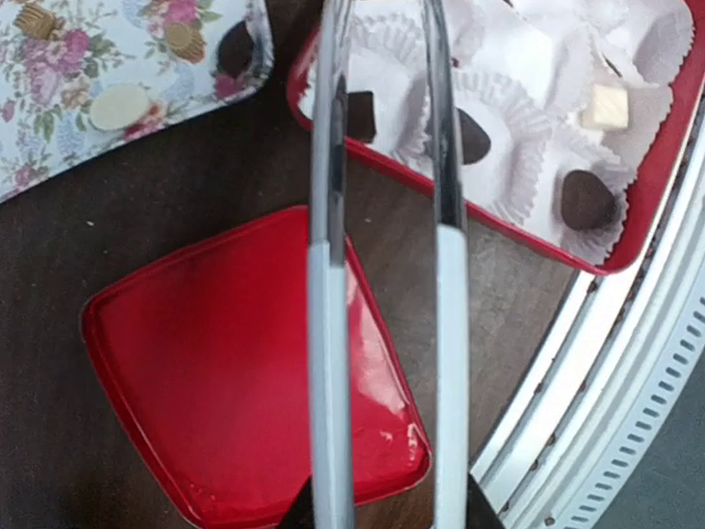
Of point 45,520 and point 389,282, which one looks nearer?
point 389,282

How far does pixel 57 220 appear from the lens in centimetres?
24.4

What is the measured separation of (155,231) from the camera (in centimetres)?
24.2

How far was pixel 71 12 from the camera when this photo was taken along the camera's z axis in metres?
0.22

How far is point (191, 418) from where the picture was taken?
258 millimetres

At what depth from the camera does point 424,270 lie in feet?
0.78

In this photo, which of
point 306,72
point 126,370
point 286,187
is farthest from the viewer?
point 126,370

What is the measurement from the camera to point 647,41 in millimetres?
202

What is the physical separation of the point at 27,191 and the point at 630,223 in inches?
14.77

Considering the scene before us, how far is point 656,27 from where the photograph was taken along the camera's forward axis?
0.647 feet

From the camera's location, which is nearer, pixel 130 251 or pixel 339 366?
pixel 339 366

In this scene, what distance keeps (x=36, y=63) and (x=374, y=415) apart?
32.9cm

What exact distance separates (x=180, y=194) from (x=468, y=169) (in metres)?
0.16

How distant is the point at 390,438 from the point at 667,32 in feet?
1.03

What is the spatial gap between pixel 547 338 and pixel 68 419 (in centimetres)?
34.3

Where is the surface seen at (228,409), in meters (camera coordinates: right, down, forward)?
(-0.079, 0.091, 0.256)

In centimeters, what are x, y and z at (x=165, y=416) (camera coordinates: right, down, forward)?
(-12.6, 10.1, 25.9)

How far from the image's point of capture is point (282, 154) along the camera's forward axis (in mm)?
233

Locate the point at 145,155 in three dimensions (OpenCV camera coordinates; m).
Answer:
(-0.125, -0.065, 0.236)

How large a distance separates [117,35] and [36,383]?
0.25 m

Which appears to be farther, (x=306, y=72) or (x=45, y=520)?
(x=45, y=520)

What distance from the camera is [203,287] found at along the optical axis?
24.4 centimetres

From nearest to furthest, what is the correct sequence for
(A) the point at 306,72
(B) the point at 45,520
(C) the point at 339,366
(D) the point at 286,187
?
(C) the point at 339,366, (A) the point at 306,72, (D) the point at 286,187, (B) the point at 45,520
